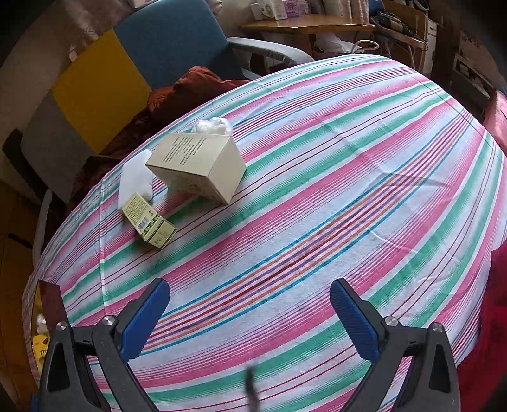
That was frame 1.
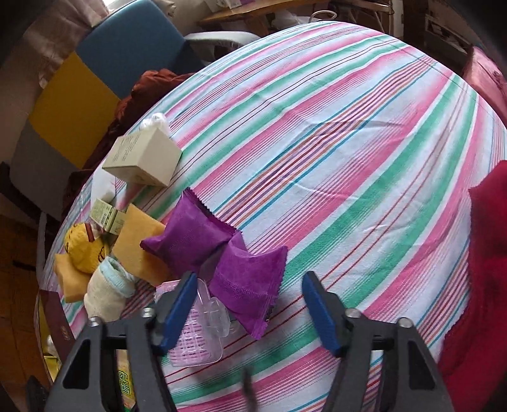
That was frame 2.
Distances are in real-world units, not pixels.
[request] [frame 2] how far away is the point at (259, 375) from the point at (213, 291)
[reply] Roughly 0.078 m
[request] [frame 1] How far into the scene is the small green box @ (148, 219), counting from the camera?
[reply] Roughly 0.185 m
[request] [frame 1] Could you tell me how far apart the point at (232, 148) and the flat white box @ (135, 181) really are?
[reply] Roughly 0.157 m
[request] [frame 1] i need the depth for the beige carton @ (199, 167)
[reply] Roughly 0.167 m
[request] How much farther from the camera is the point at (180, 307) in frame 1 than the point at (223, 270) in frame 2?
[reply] 0.049 m
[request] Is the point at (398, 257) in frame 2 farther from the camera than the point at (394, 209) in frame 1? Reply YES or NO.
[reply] NO
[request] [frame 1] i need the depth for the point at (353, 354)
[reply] Roughly 0.111 m
